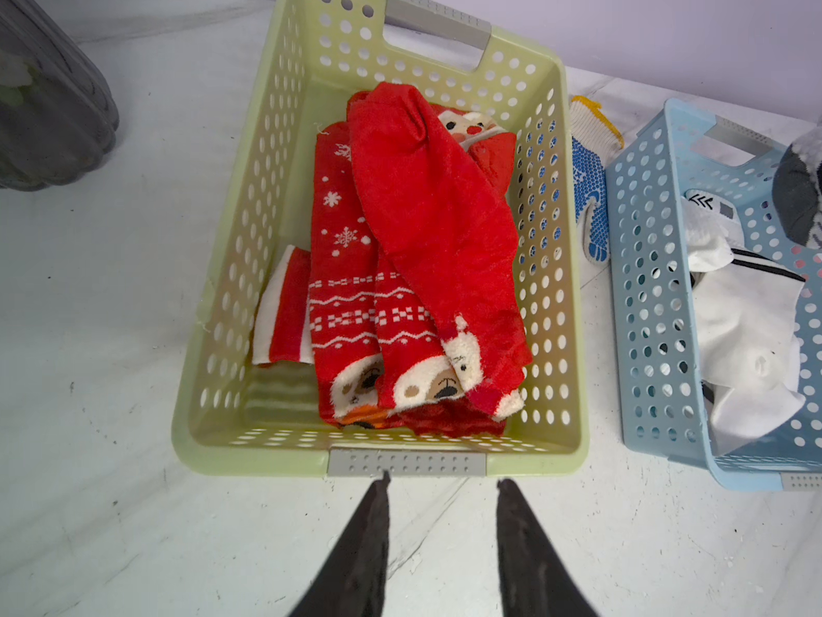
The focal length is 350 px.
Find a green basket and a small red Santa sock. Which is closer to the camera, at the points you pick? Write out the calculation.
Green basket: pixel (337, 32), depth ≈ 26.3 cm
Small red Santa sock: pixel (344, 248), depth ≈ 23.4 cm
Depths: 23.4 < 26.3
Closer to the camera: small red Santa sock
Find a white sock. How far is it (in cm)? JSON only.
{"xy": [744, 296], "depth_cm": 29.7}
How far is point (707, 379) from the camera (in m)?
0.292
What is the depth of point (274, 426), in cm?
22.4
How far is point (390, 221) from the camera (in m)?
0.219
